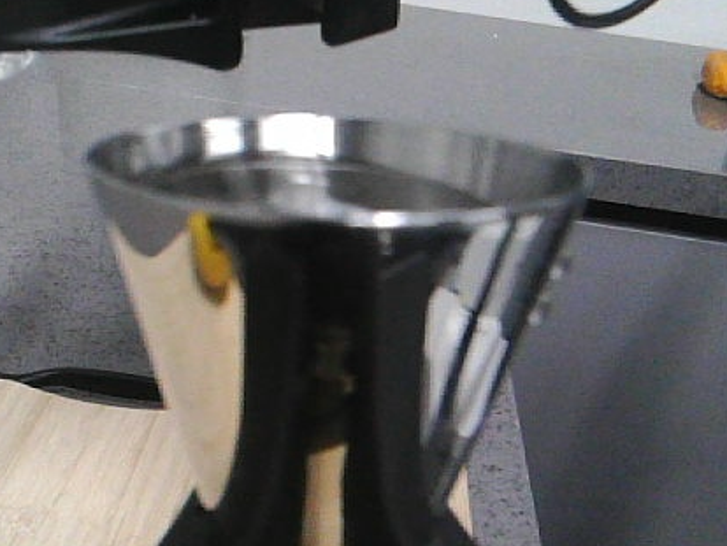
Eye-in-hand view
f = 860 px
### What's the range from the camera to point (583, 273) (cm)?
Approximately 81.3 cm.

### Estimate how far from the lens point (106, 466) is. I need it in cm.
Around 29.8 cm.

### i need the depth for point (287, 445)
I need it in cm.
About 7.1 cm from the camera.

